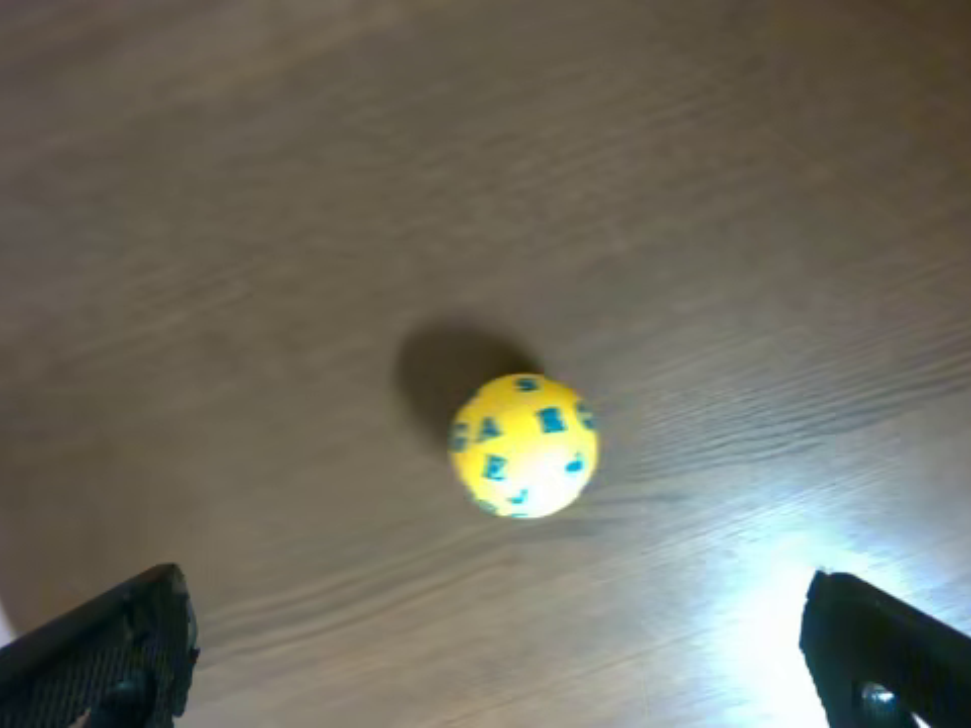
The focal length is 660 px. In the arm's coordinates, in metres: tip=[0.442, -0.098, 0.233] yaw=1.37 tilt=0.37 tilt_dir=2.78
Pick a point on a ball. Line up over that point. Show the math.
Ball: pixel (522, 435)
Spot straight below the gripper: (480, 413)
Offset right in the picture ≈ 0.018 m
Offset up in the picture ≈ -0.008 m
Picture right, in the arm's axes = (cos(yaw), sin(yaw)) = (cos(1.37), sin(1.37)) = (0.199, 0.980)
Picture up, in the arm's axes = (-sin(yaw), cos(yaw)) = (-0.980, 0.199)
Move = offset right * picture right + offset up * picture up = 0.018 * (0.199, 0.980) + (-0.008) * (-0.980, 0.199) = (0.011, 0.016) m
New position = tip + move = (0.442, -0.098) + (0.011, 0.016) = (0.453, -0.082) m
Length of the move = sqrt(0.011^2 + 0.016^2) = 0.019 m
Lined up before moving (within 0.02 m)? 0.019 < 0.02, so yes
